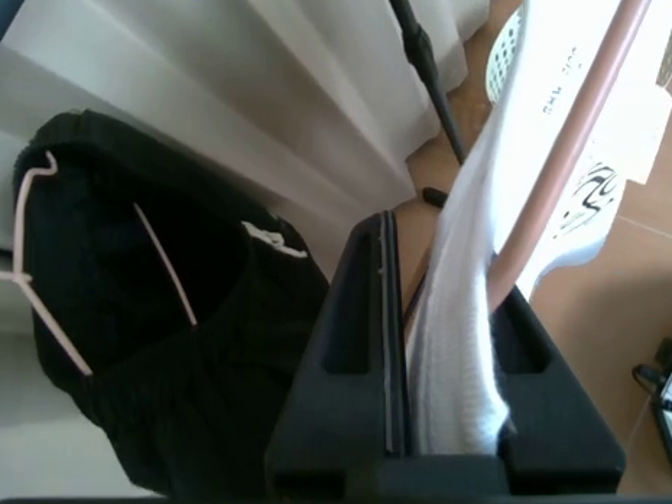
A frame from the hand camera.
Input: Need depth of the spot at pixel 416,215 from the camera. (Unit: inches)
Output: 54.2 inches.
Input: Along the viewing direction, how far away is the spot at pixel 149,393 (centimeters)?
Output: 30.6 centimeters.
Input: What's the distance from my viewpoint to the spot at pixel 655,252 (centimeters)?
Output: 111.5 centimeters.
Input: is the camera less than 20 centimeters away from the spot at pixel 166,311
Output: Nope.
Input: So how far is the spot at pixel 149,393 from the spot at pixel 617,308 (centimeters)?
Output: 116.8 centimeters.
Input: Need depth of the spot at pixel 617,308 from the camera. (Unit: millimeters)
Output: 1123 millimeters.
